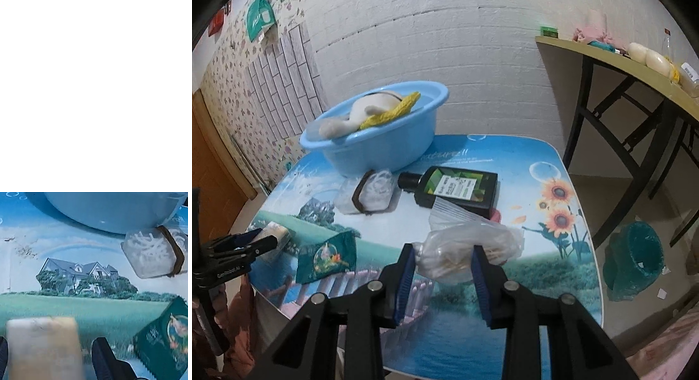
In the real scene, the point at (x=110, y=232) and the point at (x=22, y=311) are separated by 15.2 cm, point to point.
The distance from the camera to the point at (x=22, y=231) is 22.7 cm.
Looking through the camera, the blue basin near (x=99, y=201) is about 20.6 cm away.
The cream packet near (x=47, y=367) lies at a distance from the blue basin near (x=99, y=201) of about 16.8 cm.
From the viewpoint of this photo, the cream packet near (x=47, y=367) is 10.0 cm away.
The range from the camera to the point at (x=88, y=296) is 18.6 cm.
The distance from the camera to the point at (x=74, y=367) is 10.4 cm.
